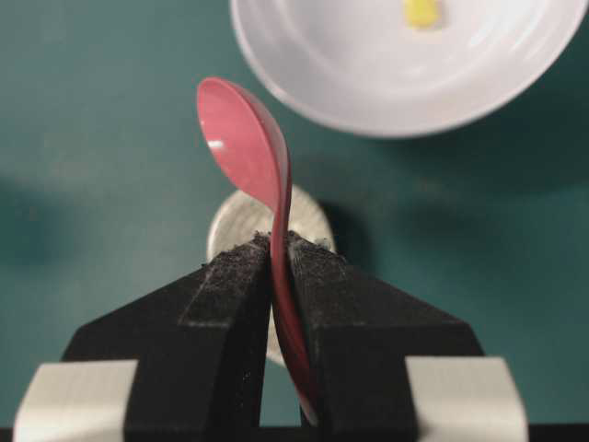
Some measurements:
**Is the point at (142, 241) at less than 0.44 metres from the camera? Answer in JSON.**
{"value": true}

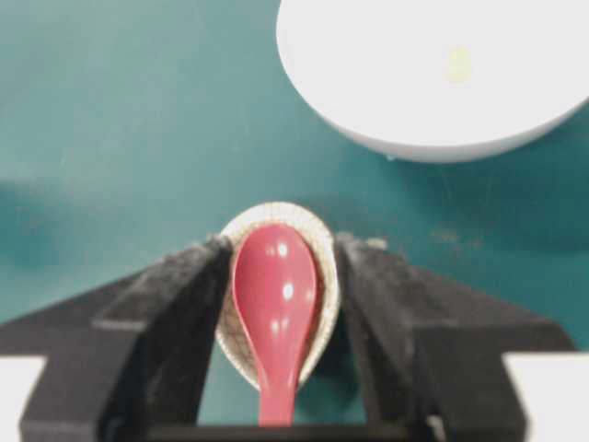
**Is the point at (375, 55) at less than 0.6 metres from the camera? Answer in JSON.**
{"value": true}

